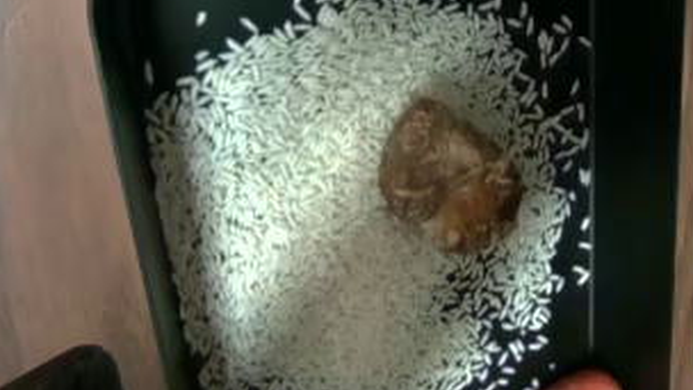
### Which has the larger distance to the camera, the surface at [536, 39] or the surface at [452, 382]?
The surface at [452, 382].

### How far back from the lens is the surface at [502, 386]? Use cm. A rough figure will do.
Approx. 32 cm.

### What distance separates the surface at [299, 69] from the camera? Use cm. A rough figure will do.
Approx. 24 cm.

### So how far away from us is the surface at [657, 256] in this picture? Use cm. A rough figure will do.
Approx. 29 cm.

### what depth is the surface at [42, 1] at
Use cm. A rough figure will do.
Approx. 22 cm.

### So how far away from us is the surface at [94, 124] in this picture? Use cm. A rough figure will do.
Approx. 23 cm.

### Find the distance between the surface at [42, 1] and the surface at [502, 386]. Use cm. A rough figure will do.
Approx. 23 cm.

